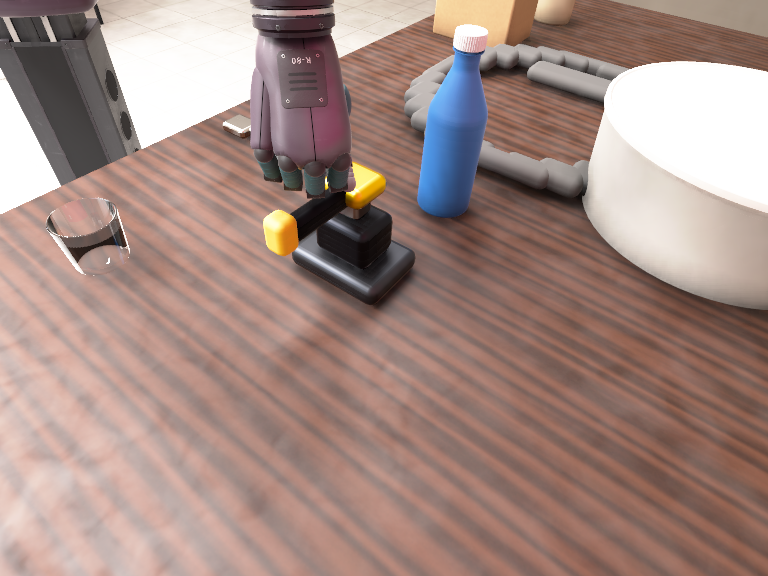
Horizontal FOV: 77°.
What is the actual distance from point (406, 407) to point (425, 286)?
15.6 centimetres

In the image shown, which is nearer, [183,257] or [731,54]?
[183,257]

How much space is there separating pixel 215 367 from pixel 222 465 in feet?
0.324

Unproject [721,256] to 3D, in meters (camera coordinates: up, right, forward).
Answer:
(0.033, 0.357, 0.512)

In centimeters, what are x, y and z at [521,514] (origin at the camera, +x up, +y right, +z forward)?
(-17.9, 10.9, 38.2)

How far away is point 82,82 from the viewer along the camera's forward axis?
95.8cm

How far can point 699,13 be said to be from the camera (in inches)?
132.68

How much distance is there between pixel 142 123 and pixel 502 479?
2665mm

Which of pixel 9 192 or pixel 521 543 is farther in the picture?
pixel 9 192

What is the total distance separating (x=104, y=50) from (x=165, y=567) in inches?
41.09

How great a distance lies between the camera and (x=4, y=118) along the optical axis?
244.4cm

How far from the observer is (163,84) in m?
2.791

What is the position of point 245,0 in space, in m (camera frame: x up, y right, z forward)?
(2.300, -1.108, 3.873)

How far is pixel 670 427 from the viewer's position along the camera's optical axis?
0.442m

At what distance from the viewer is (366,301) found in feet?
1.687

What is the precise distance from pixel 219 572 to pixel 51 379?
9.56 inches

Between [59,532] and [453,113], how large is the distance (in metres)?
0.520

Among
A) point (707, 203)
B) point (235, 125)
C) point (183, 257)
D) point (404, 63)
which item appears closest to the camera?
point (707, 203)

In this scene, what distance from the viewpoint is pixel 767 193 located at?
1.528 ft

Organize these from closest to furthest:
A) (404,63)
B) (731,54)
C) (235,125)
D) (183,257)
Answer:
(183,257), (235,125), (404,63), (731,54)

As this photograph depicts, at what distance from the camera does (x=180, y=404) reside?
1.419 feet

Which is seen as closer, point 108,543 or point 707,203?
point 108,543

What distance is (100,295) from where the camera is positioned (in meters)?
0.515
